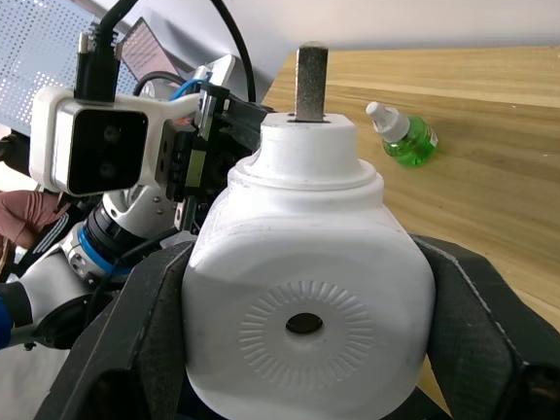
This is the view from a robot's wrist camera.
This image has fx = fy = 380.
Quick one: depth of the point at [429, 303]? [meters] 0.082 m
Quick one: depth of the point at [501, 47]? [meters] 0.359 m
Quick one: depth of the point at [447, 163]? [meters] 0.357 m
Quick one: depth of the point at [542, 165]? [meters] 0.297 m
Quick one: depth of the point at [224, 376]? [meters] 0.087 m
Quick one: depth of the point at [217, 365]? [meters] 0.086 m
